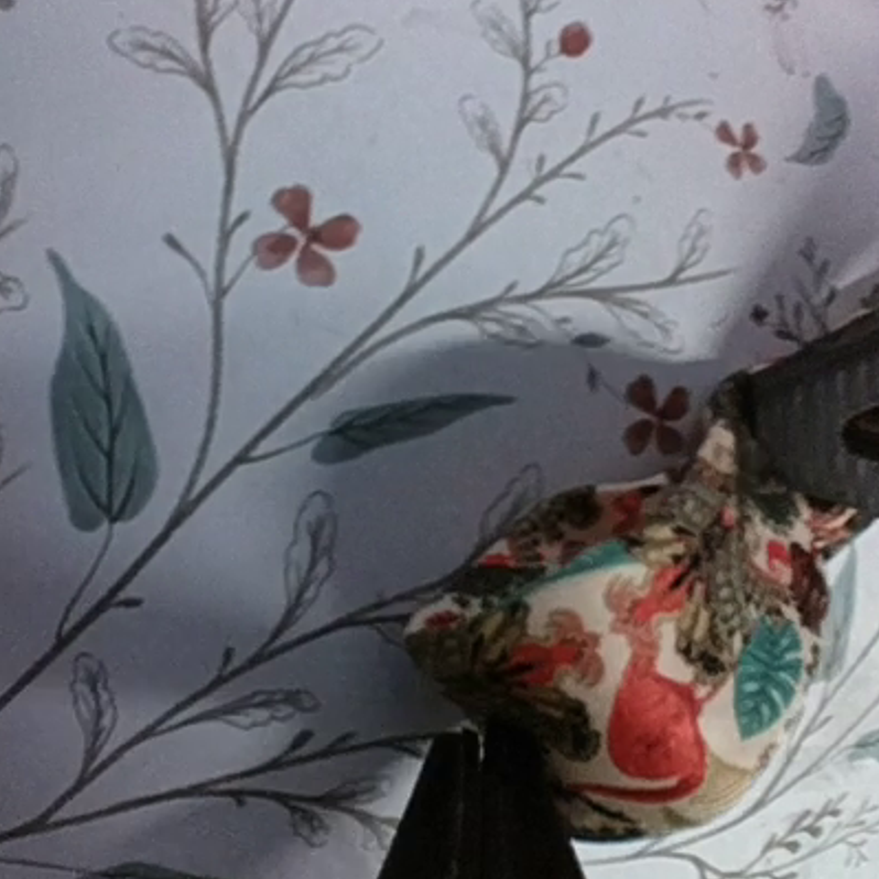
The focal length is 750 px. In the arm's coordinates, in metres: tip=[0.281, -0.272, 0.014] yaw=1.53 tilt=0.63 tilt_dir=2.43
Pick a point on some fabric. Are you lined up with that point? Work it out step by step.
Fabric: pixel (642, 622)
Spot straight below the gripper: (450, 730)
Gap right in the picture ≈ 0.014 m
Gap up in the picture ≈ 0.023 m
Picture right, in the arm's axes = (cos(yaw), sin(yaw)) = (cos(1.53), sin(1.53)) = (0.041, 0.999)
Picture up, in the arm's axes = (-sin(yaw), cos(yaw)) = (-0.999, 0.041)
Move = gap right × picture right + gap up × picture up = 0.014 × (0.041, 0.999) + 0.023 × (-0.999, 0.041) = (-0.022, 0.015) m
New position = tip + move = (0.281, -0.272) + (-0.022, 0.015) = (0.259, -0.257) m
Distance to move = √((-0.022)² + 0.015²) = 0.027 m
Lined up (within 0.02 m)? 0.027 ≥ 0.02, so no
